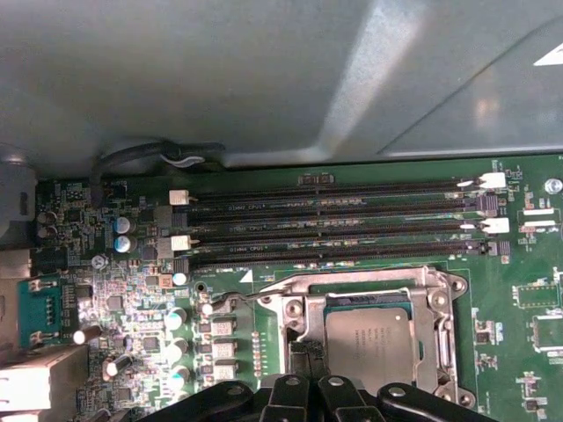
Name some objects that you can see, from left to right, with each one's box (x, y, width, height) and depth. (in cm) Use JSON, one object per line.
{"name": "green computer motherboard", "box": [20, 155, 543, 266], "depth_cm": 17.2}
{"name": "cylindrical capacitor", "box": [37, 211, 20, 14], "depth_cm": 17.1}
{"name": "cylindrical capacitor", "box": [37, 226, 21, 13], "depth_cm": 16.9}
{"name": "cylindrical capacitor", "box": [73, 325, 30, 20], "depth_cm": 15.9}
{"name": "black cable", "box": [90, 139, 134, 69], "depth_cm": 13.7}
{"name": "cylindrical capacitor", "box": [106, 354, 27, 23], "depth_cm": 15.9}
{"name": "cylindrical capacitor", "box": [113, 216, 23, 19], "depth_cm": 16.5}
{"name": "cylindrical capacitor", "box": [114, 236, 23, 17], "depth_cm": 16.4}
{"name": "cylindrical capacitor", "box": [165, 307, 21, 24], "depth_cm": 16.3}
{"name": "cylindrical capacitor", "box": [165, 338, 23, 26], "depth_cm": 16.3}
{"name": "cylindrical capacitor", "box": [168, 366, 22, 25], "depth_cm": 16.2}
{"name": "cylindrical capacitor", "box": [172, 273, 15, 14], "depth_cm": 16.2}
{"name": "black memory slot", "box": [190, 241, 299, 28], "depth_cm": 17.0}
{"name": "metal CPU socket bracket", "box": [259, 266, 216, 142], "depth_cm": 16.3}
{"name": "silver screw", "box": [389, 387, 17, 10], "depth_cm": 10.2}

